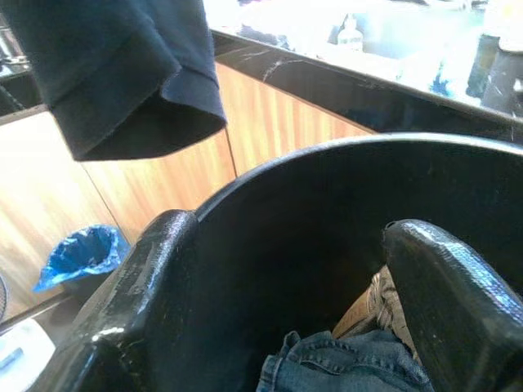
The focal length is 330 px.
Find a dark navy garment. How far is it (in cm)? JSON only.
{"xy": [124, 67], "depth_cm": 16.9}
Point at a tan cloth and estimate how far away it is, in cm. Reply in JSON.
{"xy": [377, 309], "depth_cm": 33.2}
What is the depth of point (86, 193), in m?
1.068
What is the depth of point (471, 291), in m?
0.063
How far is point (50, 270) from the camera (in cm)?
106.0
